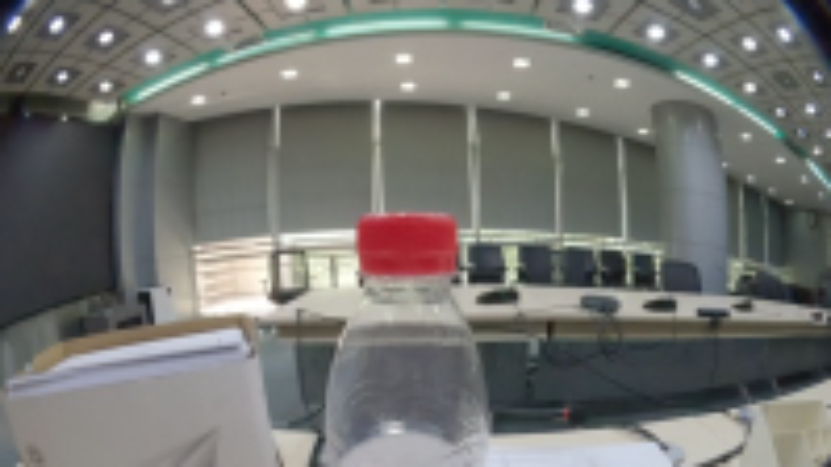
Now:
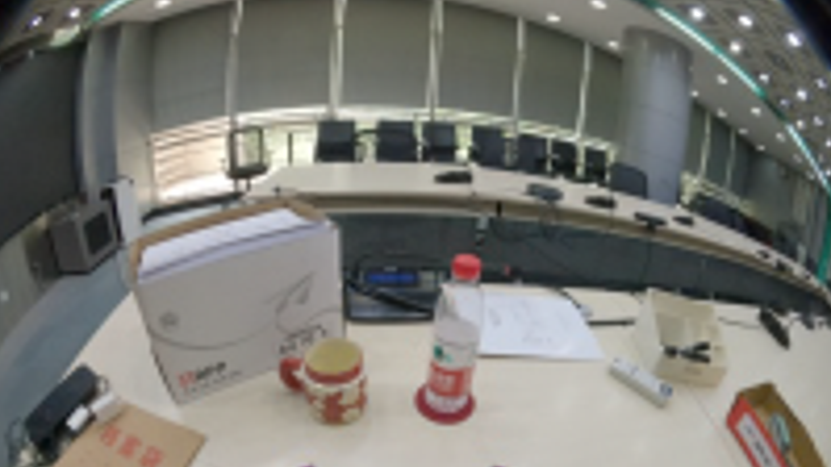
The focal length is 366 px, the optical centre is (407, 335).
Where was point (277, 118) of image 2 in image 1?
[322, 242]
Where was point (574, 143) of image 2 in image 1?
[621, 251]
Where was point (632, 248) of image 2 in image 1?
[699, 350]
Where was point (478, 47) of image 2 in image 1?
[515, 158]
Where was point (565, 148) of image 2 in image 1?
[613, 257]
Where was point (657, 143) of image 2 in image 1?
[702, 230]
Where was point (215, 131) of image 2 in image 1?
[258, 250]
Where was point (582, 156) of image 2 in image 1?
[630, 263]
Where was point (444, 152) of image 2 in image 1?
[491, 275]
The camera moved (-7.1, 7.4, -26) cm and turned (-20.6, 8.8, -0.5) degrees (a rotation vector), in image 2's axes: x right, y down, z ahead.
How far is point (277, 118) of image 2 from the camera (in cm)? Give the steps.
Match in image 1: (322, 242)
Lens distortion: too large to triangulate
Estimated depth ≈ 397.2 cm
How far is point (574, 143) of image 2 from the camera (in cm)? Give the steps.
Match in image 1: (621, 251)
Lens distortion: too large to triangulate
Estimated depth ≈ 487.6 cm
